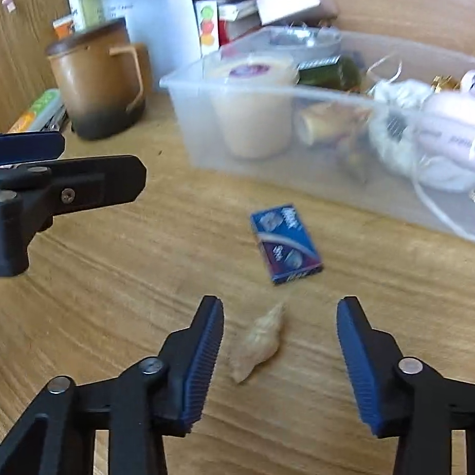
Question: Determine the physical width of the small blue packet at (x=287, y=246). [centimeters] Reply in plain English.
Answer: 2.8 cm or so.

Question: Depth of the small blue packet at (x=287, y=246) from the viewer? [centimeters] Reply in plain English.
Answer: The depth is 16.9 cm.

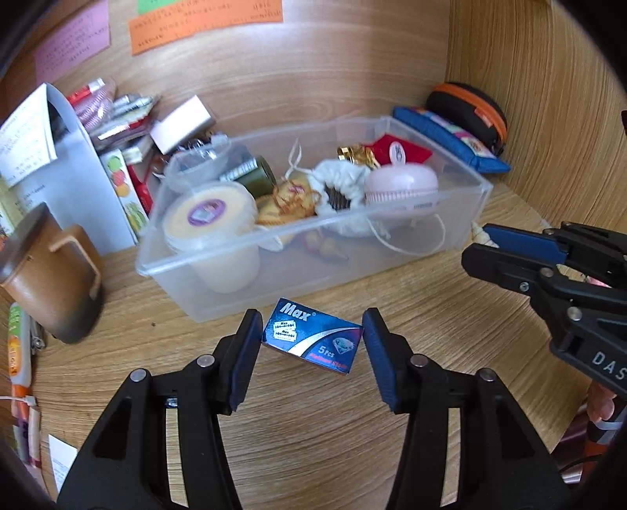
Question: Depth of the small blue box from the viewer? [centimeters] Reply in plain English.
Answer: The depth is 11.3 cm.

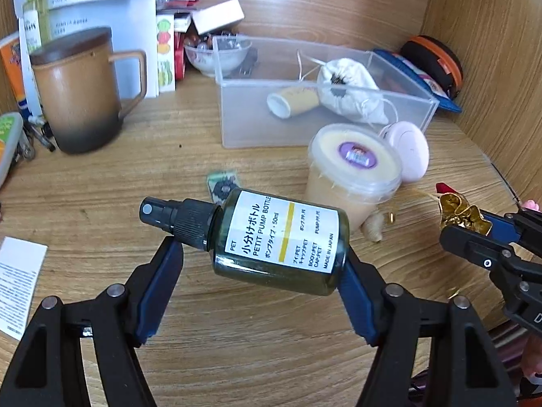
Question: Depth of the brown mug from the viewer? [centimeters] Reply in plain English.
Answer: The depth is 15.7 cm.

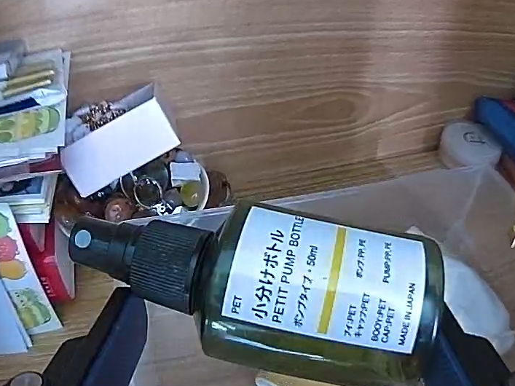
Question: Depth of the bottle at (x=283, y=291) from the viewer? [centimeters] Reply in plain English.
Answer: The depth is 9.0 cm.

